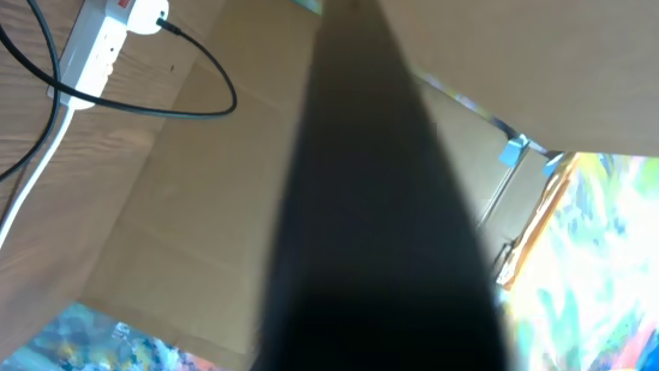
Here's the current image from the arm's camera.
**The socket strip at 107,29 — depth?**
379 mm

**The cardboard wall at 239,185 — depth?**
848 mm

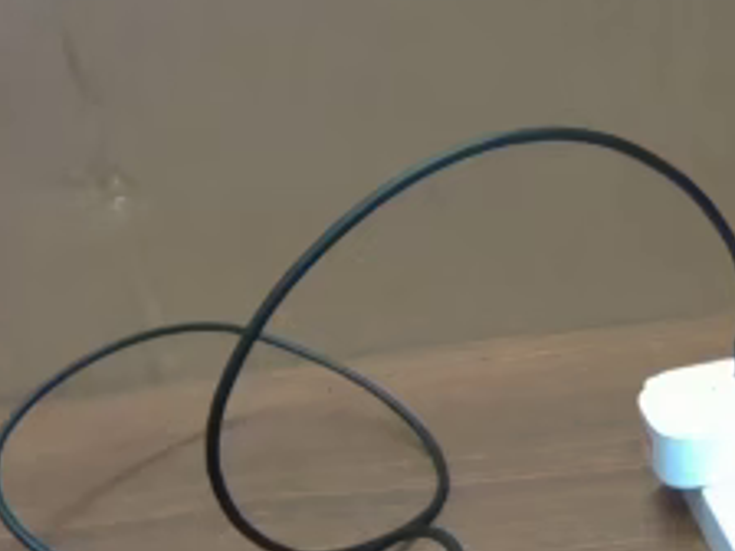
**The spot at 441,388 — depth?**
584 mm

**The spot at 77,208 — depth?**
627 mm

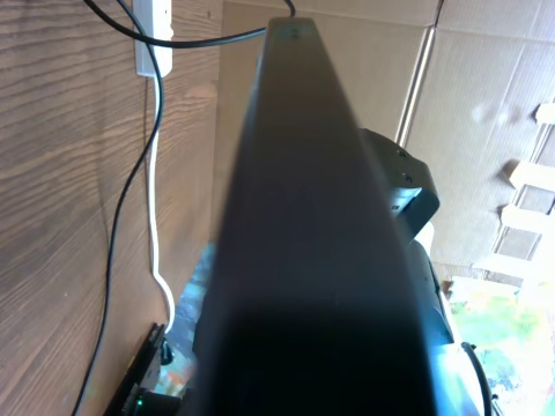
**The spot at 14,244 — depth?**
271 mm

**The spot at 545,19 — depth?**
745 mm

